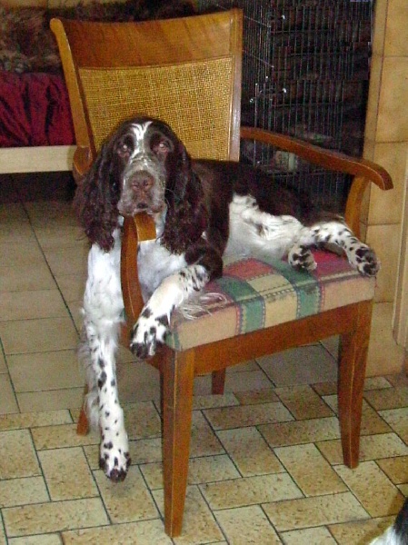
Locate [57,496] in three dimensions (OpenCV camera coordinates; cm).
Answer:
(-38, 59, 228)

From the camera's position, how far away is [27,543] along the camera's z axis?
2092 millimetres

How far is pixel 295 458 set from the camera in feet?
8.14

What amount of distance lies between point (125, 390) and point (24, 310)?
31.5 inches

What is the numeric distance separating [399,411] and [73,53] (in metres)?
1.47

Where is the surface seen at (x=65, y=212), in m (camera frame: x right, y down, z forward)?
(-0.76, -0.33, 4.78)

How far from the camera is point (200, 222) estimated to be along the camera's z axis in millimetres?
2244

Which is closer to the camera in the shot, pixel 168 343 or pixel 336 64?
pixel 168 343

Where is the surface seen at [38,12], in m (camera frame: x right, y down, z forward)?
(-0.99, -1.55, 5.20)

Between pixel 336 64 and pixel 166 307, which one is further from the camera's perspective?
pixel 336 64

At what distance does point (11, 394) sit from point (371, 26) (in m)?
2.56

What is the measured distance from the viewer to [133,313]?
2107 mm

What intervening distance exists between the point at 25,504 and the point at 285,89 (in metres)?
2.63

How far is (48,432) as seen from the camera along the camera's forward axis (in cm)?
258

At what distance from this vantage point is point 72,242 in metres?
4.24

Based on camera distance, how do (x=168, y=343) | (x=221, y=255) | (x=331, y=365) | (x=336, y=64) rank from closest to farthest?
1. (x=168, y=343)
2. (x=221, y=255)
3. (x=331, y=365)
4. (x=336, y=64)

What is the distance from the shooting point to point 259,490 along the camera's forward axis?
7.64 feet

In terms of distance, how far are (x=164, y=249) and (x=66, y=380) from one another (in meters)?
0.87

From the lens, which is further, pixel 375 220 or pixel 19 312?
pixel 19 312

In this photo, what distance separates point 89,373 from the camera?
2.35m

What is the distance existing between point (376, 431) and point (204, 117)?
1080 mm

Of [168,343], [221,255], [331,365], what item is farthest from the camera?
[331,365]

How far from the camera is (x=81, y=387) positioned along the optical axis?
288 cm
